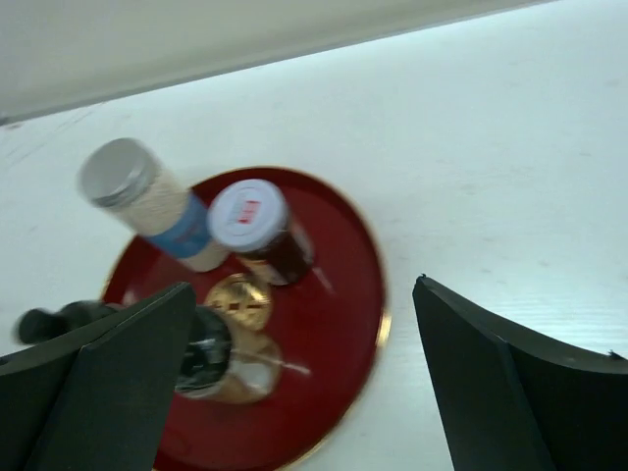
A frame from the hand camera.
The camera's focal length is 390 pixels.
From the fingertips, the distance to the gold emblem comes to 25 centimeters.
